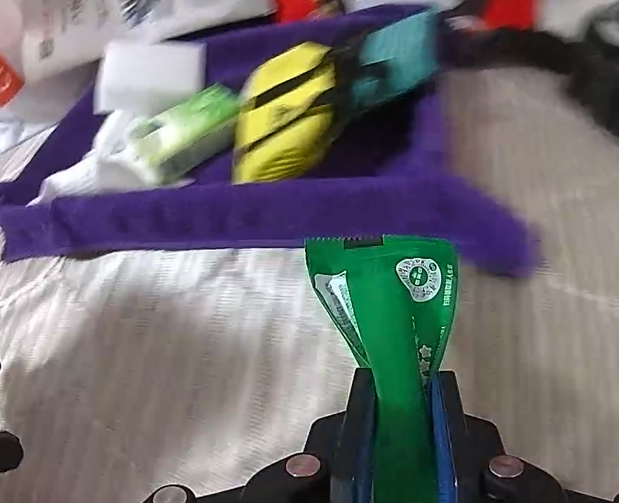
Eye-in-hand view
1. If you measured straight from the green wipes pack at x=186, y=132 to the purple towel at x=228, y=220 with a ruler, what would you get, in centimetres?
The actual distance between the green wipes pack at x=186, y=132 and the purple towel at x=228, y=220 is close to 9.1 centimetres.
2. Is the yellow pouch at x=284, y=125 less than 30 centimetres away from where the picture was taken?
Yep.
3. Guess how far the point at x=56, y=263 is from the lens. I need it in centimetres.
In this image, the depth of the point at x=56, y=263 is roughly 27.7 centimetres.
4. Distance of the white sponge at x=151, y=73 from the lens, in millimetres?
From where the picture was taken, the white sponge at x=151, y=73 is about 295 millimetres away.
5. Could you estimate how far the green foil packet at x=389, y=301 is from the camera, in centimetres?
The green foil packet at x=389, y=301 lies at roughly 12.7 centimetres from the camera.
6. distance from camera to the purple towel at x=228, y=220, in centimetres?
In camera coordinates, the purple towel at x=228, y=220 has a depth of 22.2 centimetres.
